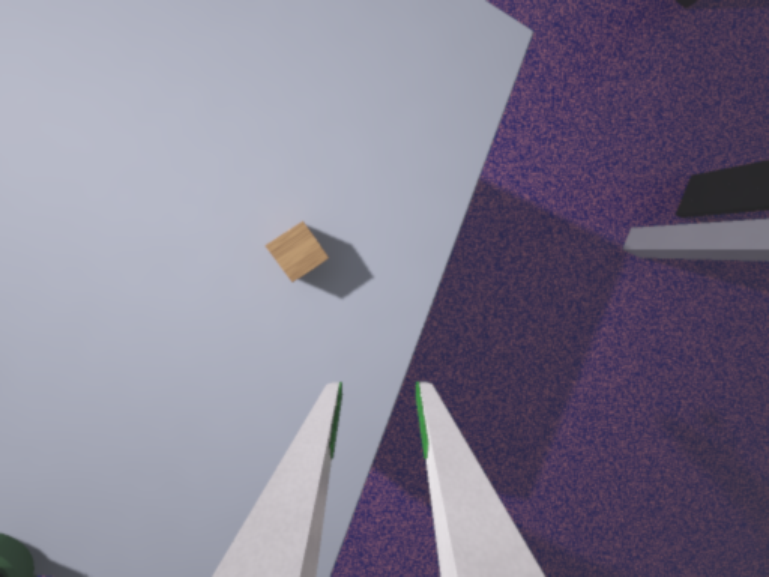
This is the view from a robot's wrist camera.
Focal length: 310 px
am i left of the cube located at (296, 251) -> no
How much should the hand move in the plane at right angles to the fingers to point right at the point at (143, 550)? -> 10 in to the left, then 13 in down
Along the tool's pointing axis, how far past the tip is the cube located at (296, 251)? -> 8 in
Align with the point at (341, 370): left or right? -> left
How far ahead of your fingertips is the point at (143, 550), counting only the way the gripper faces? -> 4 in
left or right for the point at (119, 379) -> left
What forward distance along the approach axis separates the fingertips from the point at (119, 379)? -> 7 in
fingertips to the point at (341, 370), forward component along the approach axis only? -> 8 in
